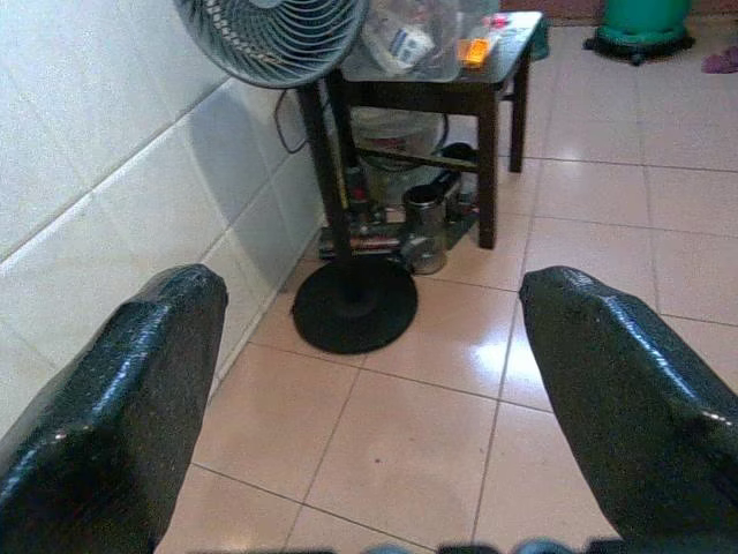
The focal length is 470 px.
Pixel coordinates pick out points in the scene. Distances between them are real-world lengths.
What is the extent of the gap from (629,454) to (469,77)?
0.895 m

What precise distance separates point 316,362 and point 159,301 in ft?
3.024

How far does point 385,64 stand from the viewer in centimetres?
89.0

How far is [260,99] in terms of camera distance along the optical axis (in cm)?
93.8

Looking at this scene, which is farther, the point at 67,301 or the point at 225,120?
the point at 225,120

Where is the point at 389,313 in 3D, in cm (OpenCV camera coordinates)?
(4.2, 9.0, 100.4)

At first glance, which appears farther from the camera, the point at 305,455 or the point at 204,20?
the point at 305,455

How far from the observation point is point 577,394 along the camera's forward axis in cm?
8.1

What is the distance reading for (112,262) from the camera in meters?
0.691

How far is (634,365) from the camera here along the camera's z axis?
66 mm

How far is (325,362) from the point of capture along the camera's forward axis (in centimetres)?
97.1

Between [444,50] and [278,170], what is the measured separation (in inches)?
16.71

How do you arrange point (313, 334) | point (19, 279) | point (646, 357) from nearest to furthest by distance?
point (646, 357) < point (19, 279) < point (313, 334)

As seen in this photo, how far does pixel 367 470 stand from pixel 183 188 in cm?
58.0

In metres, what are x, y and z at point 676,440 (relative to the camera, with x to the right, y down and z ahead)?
(0.039, 0.022, 0.060)

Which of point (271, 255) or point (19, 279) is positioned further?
point (271, 255)

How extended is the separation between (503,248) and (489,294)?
147 mm

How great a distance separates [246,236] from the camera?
38.02 inches

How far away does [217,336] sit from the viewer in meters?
0.097

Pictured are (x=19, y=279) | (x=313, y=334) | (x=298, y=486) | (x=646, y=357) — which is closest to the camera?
(x=646, y=357)

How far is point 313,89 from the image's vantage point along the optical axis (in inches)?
28.92

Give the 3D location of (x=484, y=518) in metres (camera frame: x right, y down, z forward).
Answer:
(0.183, 0.393, 0.742)

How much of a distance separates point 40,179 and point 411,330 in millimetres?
688
